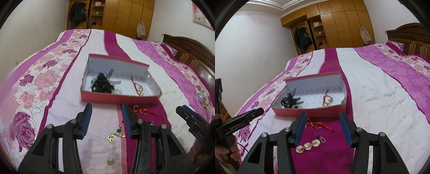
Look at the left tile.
Prompt: Let me check the distance from the gold charm at pixel (111, 138) to the red box at pixel (120, 98). [inches] Just the number.
Response: 4.2

Prompt: Can you tell how far the point at (49, 61) is from the camera? [inches] Just the number.
Response: 14.7

Prompt: Quick sanity check: the gold charm at pixel (111, 138) more than 3.5 in out from the camera?
Response: yes

Prompt: From the camera, how far is the point at (126, 135)? [inches] Just the number.
Response: 6.7

Prompt: Please report how much more distance separates the camera from the point at (175, 76) than from the point at (142, 121). [inches] Just the number.
Response: 17.5

Prompt: Depth-wise, the red box at pixel (120, 98) or the point at (62, 36): which comes first?
Response: red box at pixel (120, 98)

Prompt: Could you estimate how far the point at (43, 84) is from the camera? [inches] Just the number.
Response: 9.7

Prompt: need distance the point at (62, 36) to the point at (51, 83)
[inches] Just the number.
Response: 39.6

